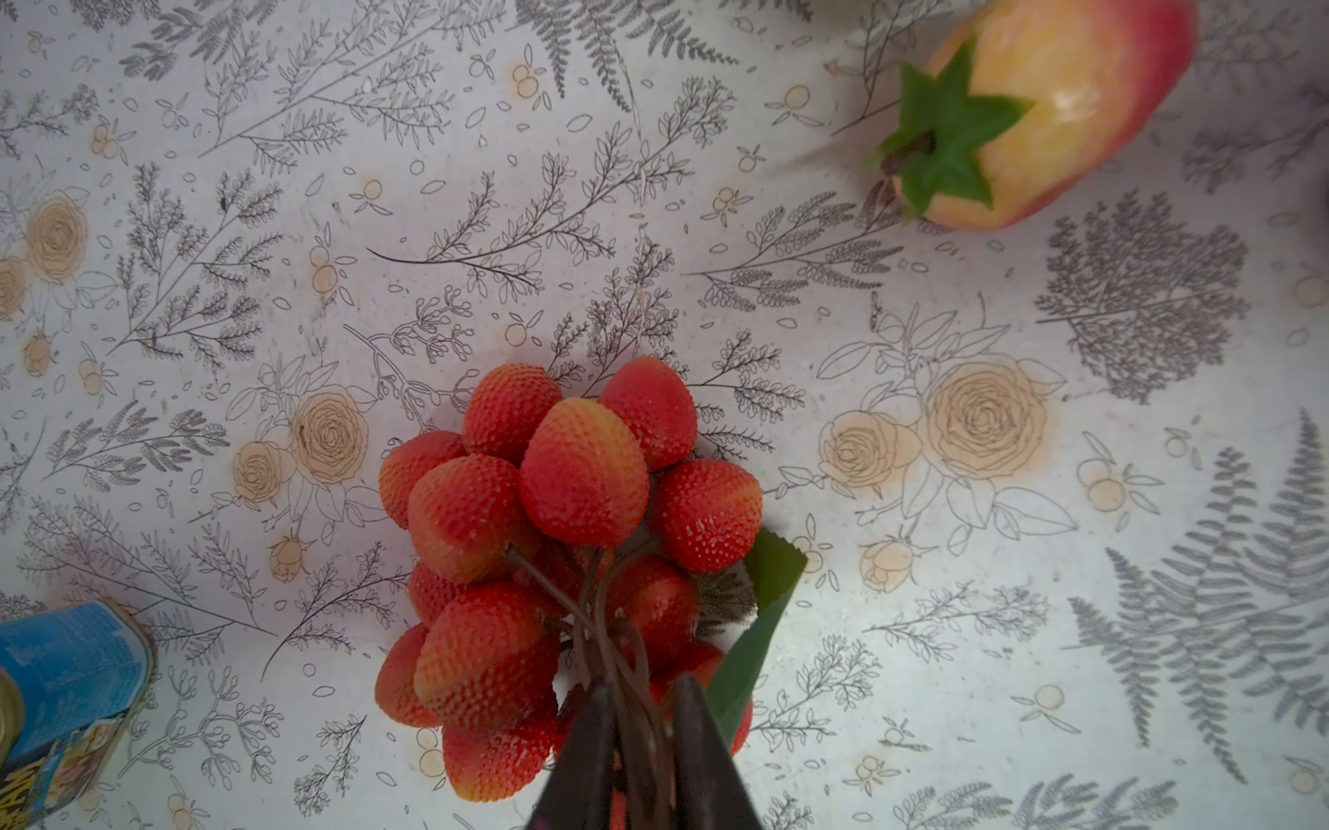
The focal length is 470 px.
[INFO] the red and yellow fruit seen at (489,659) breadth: 0.035 m
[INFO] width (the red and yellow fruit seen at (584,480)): 0.035 m
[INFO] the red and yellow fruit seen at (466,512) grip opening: 0.029 m
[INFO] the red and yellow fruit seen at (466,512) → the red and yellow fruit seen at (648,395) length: 0.061 m
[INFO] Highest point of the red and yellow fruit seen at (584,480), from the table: 0.061 m
